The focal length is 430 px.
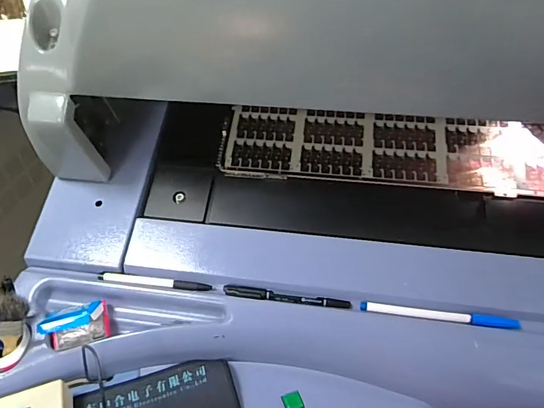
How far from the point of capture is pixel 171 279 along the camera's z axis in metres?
0.491

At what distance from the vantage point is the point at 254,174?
0.541 metres

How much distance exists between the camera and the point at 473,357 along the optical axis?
0.453m

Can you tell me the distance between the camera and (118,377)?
48.4cm

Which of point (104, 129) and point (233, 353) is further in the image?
point (104, 129)

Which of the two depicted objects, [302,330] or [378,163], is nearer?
[302,330]

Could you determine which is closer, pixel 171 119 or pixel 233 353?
pixel 233 353

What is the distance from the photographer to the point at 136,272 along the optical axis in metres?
0.502

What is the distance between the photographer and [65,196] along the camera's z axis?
546mm

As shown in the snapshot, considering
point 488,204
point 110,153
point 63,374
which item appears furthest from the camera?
point 110,153

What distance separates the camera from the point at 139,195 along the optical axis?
0.541 metres

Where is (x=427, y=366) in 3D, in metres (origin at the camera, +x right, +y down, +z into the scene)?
(0.164, 0.172, 0.457)

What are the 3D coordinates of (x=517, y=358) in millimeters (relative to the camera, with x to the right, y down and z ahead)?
(256, 162, 455)

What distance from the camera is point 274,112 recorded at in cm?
58.6

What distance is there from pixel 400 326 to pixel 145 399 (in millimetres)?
284

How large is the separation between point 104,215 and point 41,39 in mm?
207

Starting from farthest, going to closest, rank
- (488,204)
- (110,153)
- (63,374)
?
(110,153) → (488,204) → (63,374)

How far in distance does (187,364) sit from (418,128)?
40.7 centimetres

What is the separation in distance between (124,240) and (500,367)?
44.3 cm

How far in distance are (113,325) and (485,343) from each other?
404 mm

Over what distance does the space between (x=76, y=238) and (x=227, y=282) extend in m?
0.199

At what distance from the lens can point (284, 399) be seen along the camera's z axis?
460 millimetres

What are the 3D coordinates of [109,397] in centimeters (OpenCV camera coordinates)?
(-17.6, 21.0, 45.7)
